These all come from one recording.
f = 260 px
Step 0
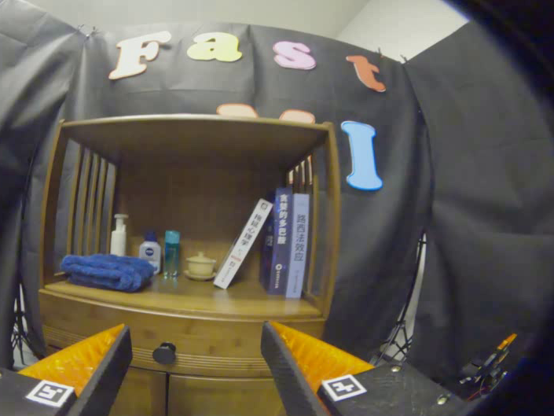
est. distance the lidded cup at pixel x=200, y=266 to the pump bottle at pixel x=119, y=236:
24.9 cm
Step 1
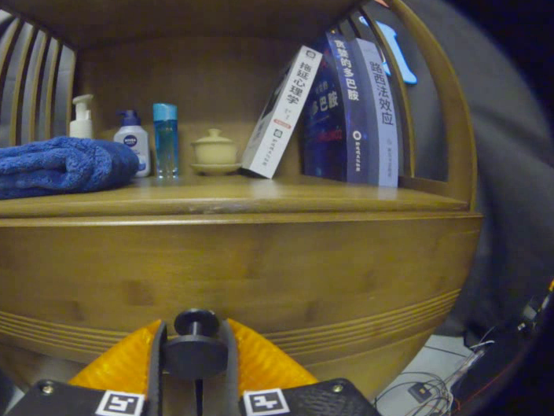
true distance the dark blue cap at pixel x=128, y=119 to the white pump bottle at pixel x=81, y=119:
8.9 cm
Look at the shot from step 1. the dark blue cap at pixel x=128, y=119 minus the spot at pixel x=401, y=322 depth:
17.5 cm
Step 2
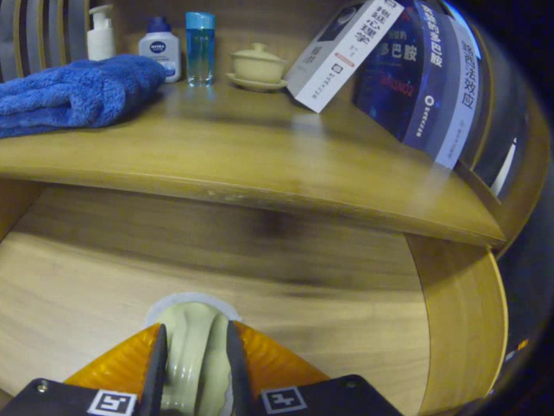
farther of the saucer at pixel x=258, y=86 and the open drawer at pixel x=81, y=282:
the saucer
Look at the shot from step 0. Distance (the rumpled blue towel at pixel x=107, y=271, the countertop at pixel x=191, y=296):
17.7 cm
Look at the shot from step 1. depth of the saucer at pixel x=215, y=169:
37.8 cm
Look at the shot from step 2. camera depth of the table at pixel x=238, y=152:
15.6 cm
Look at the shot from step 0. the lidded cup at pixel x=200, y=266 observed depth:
61.0 cm
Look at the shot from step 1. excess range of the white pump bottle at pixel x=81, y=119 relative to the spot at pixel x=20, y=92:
13.4 cm
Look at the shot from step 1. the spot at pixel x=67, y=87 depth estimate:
33.4 cm
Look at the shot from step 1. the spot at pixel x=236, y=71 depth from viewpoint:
46.2 cm
